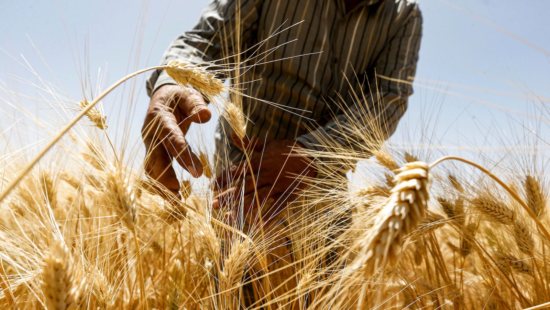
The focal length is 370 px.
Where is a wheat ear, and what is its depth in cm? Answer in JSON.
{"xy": [398, 215], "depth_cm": 20.4}
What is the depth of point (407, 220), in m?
0.204
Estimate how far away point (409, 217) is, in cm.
20.6
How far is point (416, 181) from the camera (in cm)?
21.2
